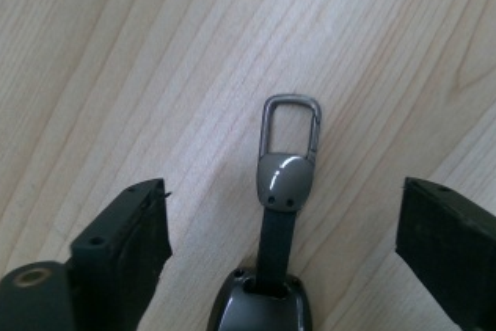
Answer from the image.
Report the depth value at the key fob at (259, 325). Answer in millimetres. 127 mm.
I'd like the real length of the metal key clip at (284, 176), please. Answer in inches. 1.7 in.
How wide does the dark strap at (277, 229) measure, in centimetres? 1.1 cm.
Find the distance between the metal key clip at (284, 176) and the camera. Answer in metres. 0.120 m.
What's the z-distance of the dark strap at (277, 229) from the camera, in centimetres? 12.5 cm.
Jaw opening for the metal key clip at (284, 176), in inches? 0.8 in.
